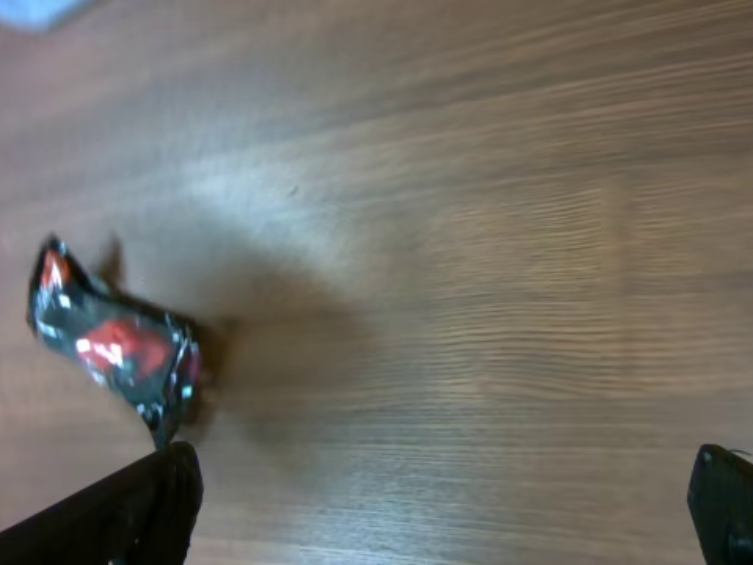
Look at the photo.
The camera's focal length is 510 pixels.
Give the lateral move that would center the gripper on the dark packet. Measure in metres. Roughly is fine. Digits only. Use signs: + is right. -0.19
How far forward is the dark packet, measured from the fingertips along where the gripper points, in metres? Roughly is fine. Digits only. 0.19
